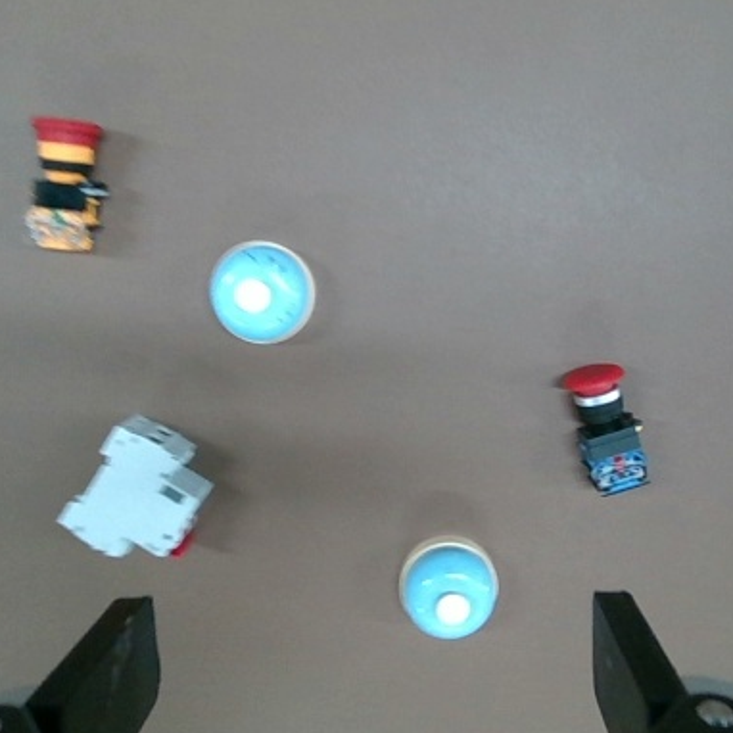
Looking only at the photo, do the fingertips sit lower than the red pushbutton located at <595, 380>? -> Yes
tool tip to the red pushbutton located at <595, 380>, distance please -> Around 31.8 cm
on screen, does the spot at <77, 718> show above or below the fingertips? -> Below
